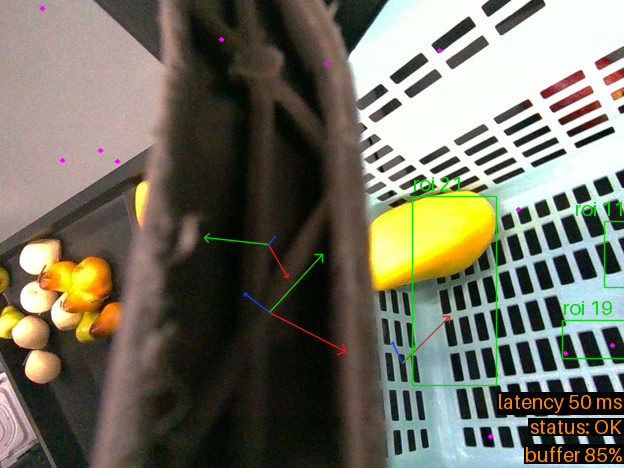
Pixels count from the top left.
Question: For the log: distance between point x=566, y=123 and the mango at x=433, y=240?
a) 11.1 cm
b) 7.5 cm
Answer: a) 11.1 cm

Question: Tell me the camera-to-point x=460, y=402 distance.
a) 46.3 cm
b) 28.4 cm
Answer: b) 28.4 cm

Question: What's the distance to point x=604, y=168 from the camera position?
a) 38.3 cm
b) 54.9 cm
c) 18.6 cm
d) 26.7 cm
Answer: d) 26.7 cm

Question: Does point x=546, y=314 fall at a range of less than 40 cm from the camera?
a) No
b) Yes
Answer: b) Yes

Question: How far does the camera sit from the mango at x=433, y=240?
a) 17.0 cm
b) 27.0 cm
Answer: b) 27.0 cm

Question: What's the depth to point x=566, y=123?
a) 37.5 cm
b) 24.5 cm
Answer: b) 24.5 cm

